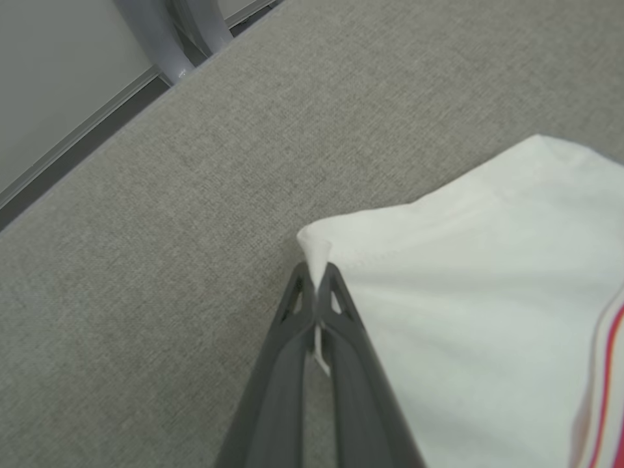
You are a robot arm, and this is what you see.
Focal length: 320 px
what depth is the spot at pixel column 457, row 34 at
In millimetres, please.
Roughly 163 mm.
Quick sanity check: the spot at pixel column 119, row 168 more than 300 mm out from the camera? Write 1 for yes and 0 for no.
0
The spot at pixel column 254, row 127 is how far from the camera in millimetres?
Roughly 146 mm.
Are the camera and the spot at pixel column 298, row 112 more than 59 mm apart? Write 1 for yes and 0 for no.
1
Depth estimate for the spot at pixel column 528, row 155, please. In millimetres, please.
I'd say 137 mm.
